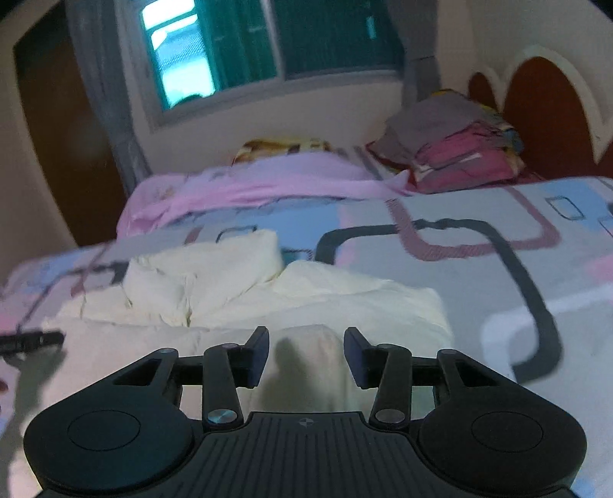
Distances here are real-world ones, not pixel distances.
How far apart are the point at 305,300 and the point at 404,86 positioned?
1.617 m

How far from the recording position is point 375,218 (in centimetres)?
39.4

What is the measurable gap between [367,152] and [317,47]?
27.29 inches

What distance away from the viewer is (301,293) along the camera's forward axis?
0.267m

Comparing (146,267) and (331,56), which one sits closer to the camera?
(146,267)

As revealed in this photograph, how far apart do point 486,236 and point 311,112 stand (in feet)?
4.674

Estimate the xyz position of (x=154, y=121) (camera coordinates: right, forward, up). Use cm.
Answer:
(-94.9, 142.1, 88.4)

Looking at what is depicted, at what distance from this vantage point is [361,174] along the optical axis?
26.01 inches

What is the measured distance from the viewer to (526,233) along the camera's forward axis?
30.5cm

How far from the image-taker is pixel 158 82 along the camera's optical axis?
1315mm

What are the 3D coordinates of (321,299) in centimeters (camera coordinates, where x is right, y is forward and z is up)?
(1.2, 25.8, -3.1)

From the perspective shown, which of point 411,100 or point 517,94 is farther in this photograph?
point 411,100

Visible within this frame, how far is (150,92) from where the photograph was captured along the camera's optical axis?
4.328ft

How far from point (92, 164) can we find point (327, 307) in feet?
6.830

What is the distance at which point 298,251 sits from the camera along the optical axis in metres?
0.363

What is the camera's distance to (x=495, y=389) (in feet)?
0.192
